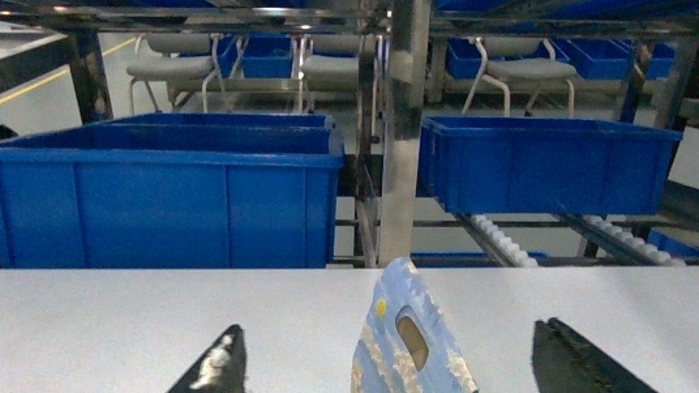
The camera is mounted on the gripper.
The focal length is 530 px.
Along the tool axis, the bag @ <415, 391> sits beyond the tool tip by 134 millimetres.
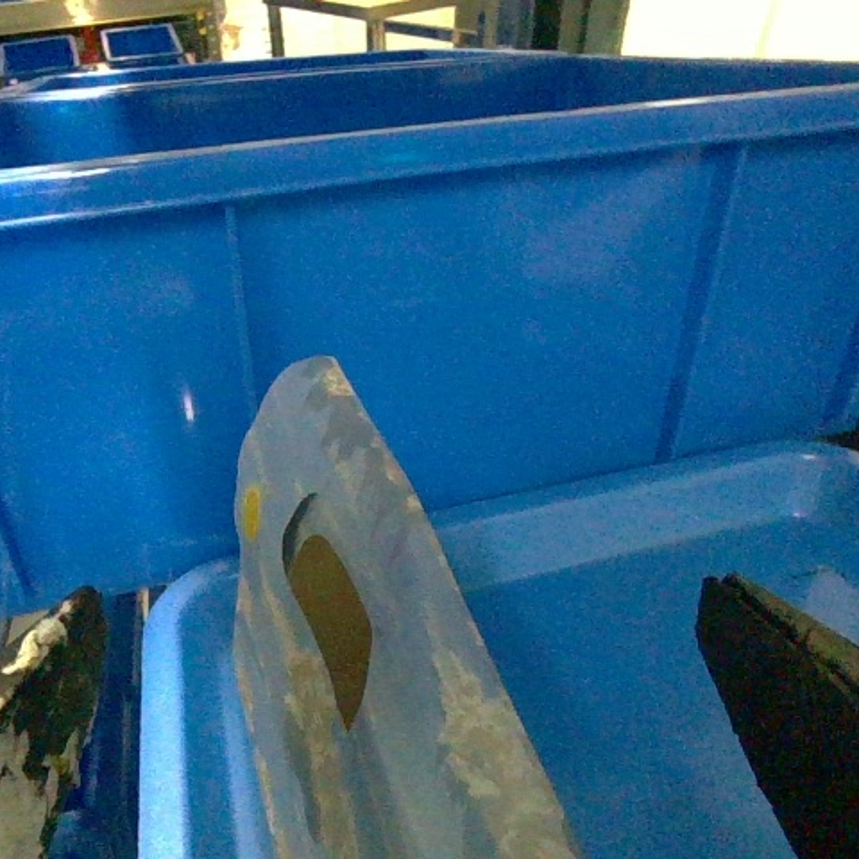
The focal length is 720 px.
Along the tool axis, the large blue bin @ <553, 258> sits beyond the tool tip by 195 millimetres.
